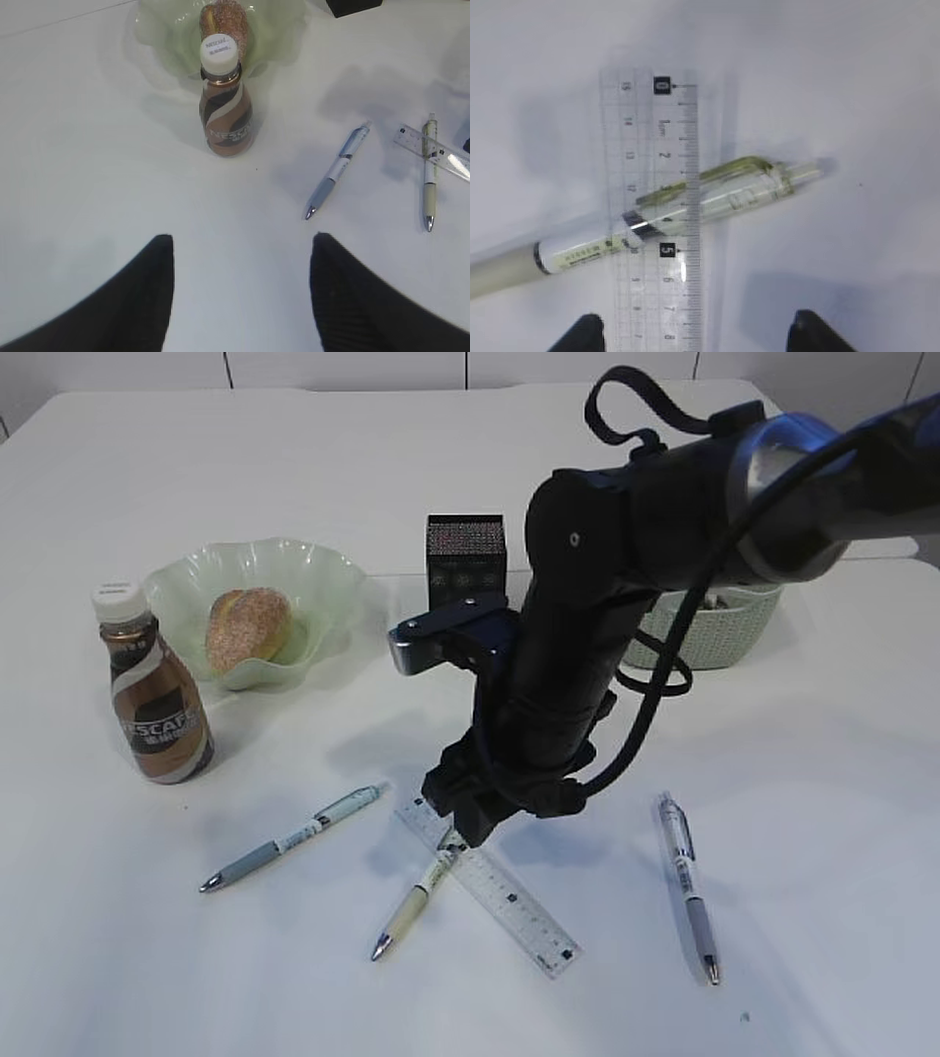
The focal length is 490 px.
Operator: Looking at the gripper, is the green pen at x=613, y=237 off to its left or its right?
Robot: left
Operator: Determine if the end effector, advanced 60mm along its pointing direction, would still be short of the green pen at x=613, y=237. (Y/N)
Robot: N
